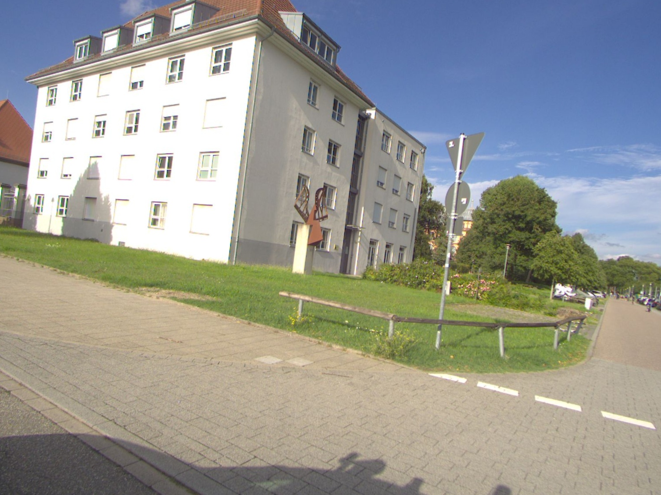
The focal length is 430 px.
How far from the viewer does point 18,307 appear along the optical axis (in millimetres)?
7054

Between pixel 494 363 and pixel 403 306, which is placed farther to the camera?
pixel 403 306

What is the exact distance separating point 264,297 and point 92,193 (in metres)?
23.0

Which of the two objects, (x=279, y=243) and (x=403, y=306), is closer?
(x=403, y=306)

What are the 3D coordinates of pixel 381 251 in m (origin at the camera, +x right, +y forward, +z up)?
(4.10, 35.15, -0.30)

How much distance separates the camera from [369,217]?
108ft

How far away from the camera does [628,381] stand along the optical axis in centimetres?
769

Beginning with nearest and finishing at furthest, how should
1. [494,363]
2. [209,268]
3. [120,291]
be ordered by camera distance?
[494,363], [120,291], [209,268]

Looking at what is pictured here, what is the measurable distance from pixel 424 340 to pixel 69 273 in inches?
387

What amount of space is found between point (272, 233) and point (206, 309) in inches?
592

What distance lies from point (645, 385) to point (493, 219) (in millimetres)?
68899

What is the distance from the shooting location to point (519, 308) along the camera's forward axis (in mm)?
22615

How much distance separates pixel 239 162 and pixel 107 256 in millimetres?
7463

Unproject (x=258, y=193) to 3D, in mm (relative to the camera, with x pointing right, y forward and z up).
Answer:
(-3782, 22428, 2689)

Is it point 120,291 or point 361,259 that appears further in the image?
point 361,259

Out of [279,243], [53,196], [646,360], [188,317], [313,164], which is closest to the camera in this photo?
[188,317]

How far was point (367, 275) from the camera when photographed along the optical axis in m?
27.1

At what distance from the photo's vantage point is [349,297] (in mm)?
14916

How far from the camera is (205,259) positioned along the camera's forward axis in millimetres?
21904

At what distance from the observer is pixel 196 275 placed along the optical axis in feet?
48.4

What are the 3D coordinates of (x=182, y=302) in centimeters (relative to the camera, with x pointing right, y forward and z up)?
(-319, 919, -115)

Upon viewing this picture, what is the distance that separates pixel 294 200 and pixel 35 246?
1294cm

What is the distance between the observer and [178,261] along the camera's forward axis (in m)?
18.9
